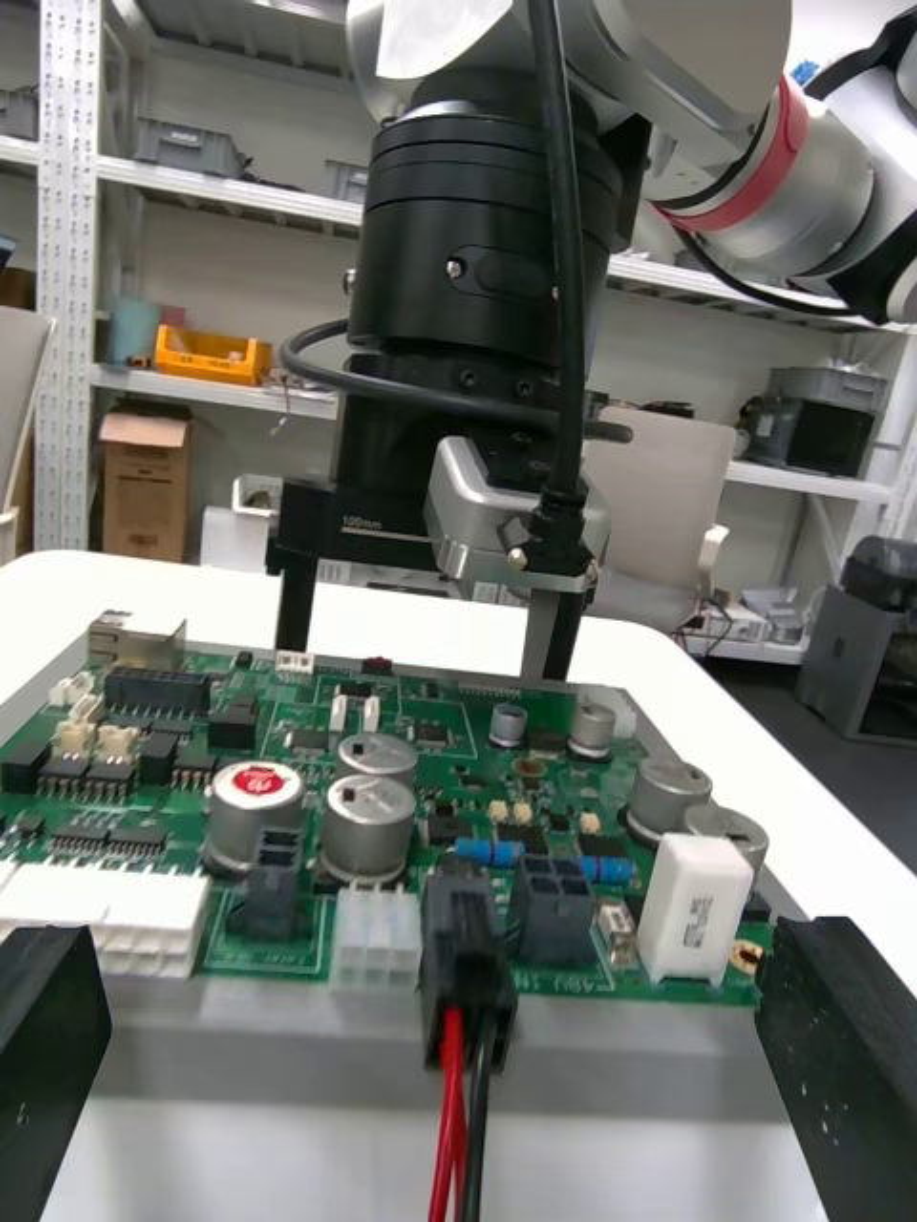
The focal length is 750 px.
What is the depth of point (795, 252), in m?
0.37
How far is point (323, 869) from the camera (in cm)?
14.8
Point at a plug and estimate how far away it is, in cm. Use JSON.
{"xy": [463, 944], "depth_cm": 12.1}
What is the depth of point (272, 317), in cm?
271.0
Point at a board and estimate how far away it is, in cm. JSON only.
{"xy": [467, 770], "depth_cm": 20.2}
